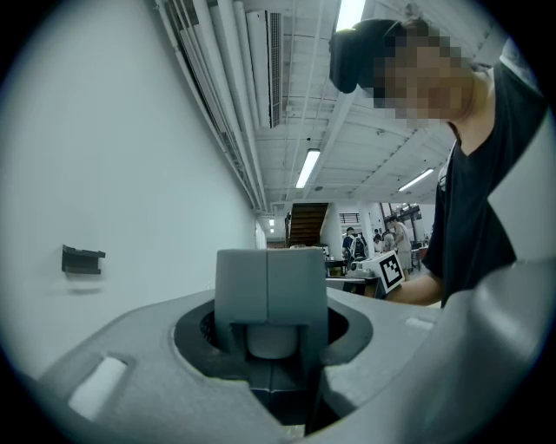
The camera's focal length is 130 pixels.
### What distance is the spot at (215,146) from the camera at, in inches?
60.9 in

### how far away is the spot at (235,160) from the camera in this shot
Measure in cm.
205.5 cm

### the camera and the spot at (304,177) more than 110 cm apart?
Yes

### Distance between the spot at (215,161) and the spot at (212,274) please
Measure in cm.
145.2 cm

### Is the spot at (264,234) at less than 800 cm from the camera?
Yes

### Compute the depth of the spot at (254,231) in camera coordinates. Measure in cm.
397.6 cm

